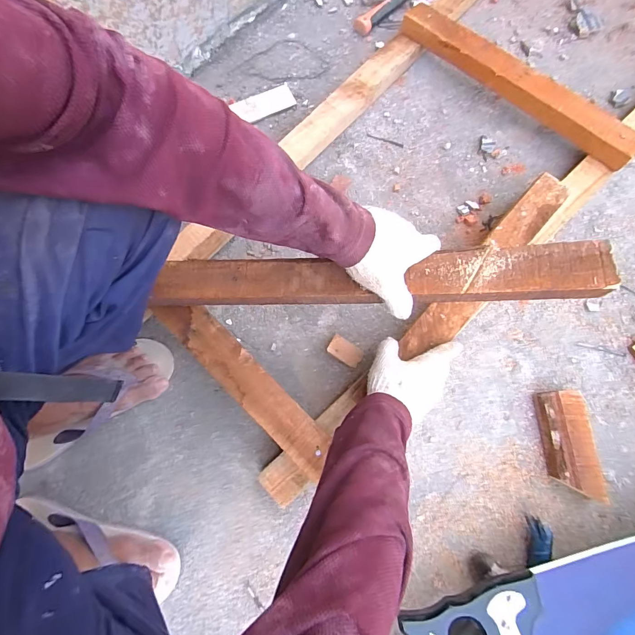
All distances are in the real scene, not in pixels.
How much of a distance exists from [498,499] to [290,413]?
32.5 centimetres

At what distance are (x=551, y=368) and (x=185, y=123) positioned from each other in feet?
1.995

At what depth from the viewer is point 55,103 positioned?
0.193 metres

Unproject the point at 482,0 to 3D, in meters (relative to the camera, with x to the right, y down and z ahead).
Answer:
(0.388, -0.745, 0.779)

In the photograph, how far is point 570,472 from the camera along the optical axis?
1.628 feet

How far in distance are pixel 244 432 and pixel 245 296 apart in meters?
0.229

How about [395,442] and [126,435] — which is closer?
[395,442]

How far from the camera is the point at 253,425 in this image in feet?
1.817

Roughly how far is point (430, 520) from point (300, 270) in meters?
0.398

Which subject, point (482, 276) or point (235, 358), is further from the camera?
point (235, 358)

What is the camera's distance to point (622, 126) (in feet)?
1.978

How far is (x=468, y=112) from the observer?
695mm

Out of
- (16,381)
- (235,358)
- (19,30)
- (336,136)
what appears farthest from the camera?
(336,136)

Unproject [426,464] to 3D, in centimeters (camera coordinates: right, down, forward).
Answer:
(16.2, 21.7, 53.5)

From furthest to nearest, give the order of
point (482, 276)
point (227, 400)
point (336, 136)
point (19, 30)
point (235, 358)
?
point (336, 136), point (227, 400), point (235, 358), point (482, 276), point (19, 30)

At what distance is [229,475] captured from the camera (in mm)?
536

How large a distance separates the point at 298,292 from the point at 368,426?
17.3cm

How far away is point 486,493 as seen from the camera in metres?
0.522

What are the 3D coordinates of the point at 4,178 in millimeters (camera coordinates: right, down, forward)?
(-204, -91, 227)

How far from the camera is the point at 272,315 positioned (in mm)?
600

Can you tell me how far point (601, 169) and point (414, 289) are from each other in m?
0.511

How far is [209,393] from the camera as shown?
565 millimetres
